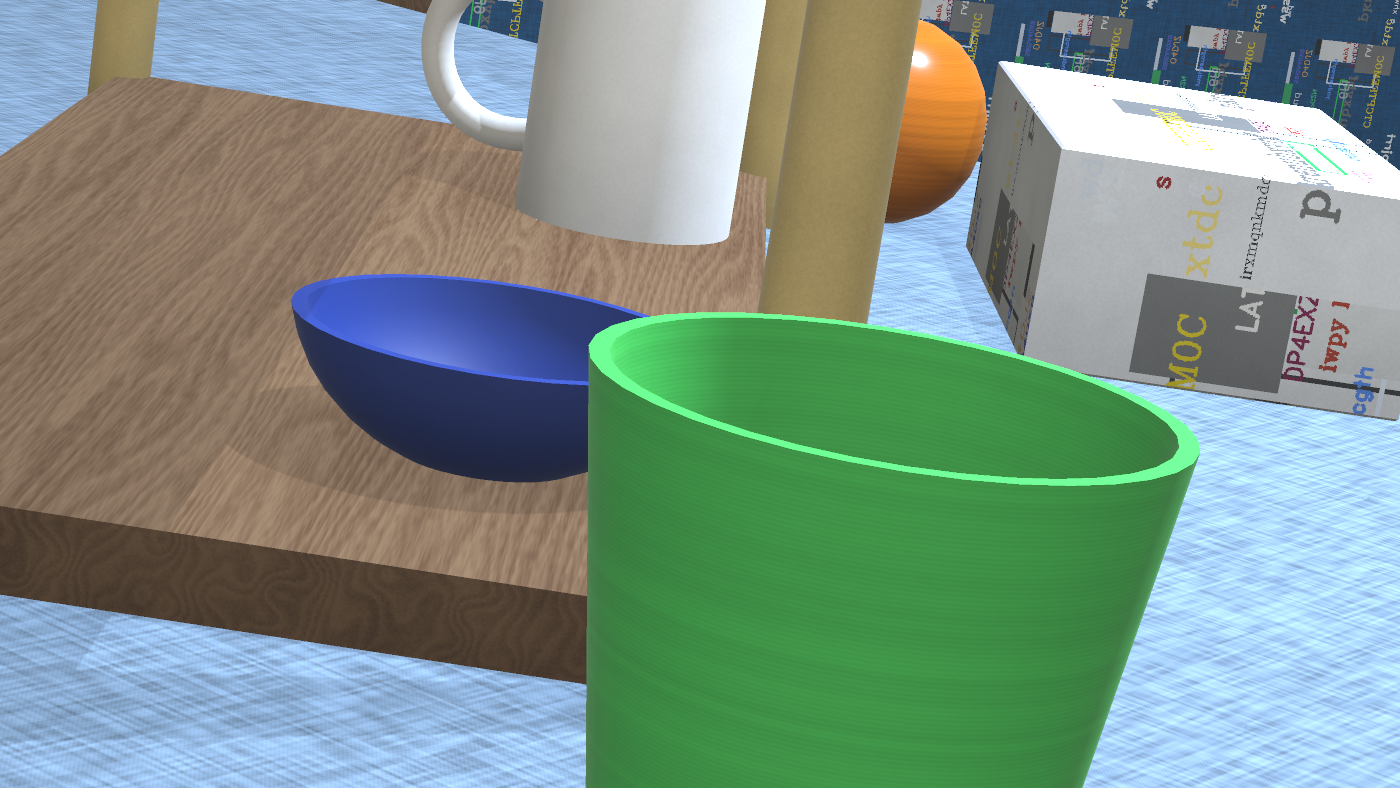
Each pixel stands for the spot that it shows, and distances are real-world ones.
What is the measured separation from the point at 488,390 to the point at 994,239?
0.423m

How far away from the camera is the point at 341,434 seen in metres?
0.687

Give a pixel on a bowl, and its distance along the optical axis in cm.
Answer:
[453,399], 64.3 cm

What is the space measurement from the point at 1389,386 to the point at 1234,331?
49mm

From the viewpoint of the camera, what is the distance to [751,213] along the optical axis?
101.5 centimetres

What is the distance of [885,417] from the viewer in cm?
50.0

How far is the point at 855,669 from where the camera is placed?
0.427 m

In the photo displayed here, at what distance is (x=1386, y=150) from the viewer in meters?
5.025

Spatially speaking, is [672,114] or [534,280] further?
[672,114]

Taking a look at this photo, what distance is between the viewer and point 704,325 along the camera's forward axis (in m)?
0.488

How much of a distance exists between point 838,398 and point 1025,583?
8.0 cm

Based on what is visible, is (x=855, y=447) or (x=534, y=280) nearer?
(x=855, y=447)

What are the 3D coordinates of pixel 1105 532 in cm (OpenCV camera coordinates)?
(5.4, 1.9, 43.0)

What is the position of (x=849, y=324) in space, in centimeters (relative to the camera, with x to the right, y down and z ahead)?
(2.3, -1.1, 49.9)

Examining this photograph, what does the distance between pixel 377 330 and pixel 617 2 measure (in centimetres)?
24.4

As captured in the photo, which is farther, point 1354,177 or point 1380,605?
point 1354,177

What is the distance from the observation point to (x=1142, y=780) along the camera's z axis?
603mm

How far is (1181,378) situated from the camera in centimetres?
93.9
